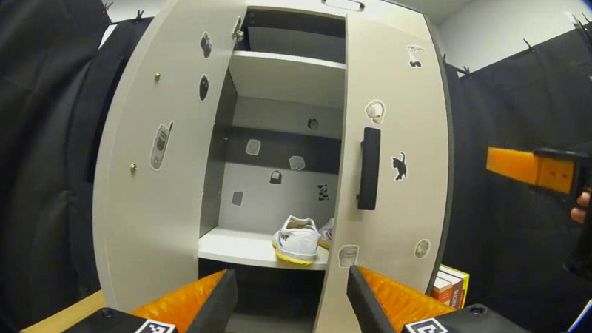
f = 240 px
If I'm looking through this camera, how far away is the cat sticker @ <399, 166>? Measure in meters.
0.409
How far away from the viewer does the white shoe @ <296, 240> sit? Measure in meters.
0.404
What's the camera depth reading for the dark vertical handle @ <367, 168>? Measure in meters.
0.383
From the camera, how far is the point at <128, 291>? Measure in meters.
0.159
